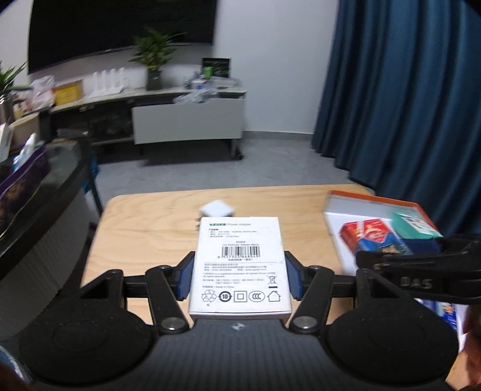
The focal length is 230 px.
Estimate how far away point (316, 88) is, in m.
1.40
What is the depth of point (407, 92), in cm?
78.0
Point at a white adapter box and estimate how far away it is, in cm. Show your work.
Position in the image: (240, 265)
Edges: (193, 267), (286, 267)
Apparent span = 286 − 193 = 93 px
Physical span ≈ 5.0 cm
Distance = focal length × physical span / apparent span = 230 × 5.0 / 93 = 12.4 cm
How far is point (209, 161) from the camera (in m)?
1.24
